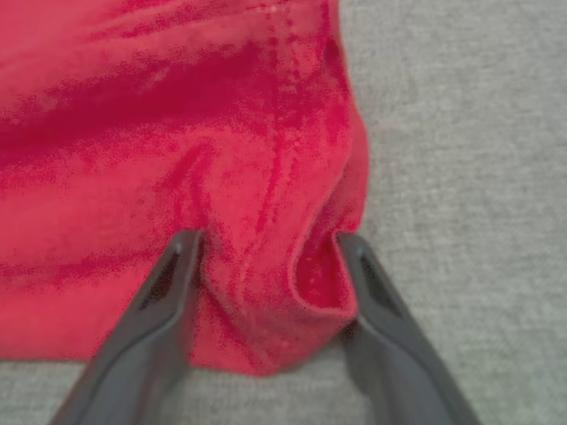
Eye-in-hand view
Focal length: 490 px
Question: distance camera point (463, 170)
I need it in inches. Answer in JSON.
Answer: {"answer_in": 4.2}

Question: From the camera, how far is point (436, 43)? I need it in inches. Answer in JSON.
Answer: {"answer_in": 5.3}

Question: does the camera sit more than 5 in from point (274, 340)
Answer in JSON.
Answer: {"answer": false}

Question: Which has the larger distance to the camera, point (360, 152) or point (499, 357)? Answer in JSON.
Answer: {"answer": "point (360, 152)"}

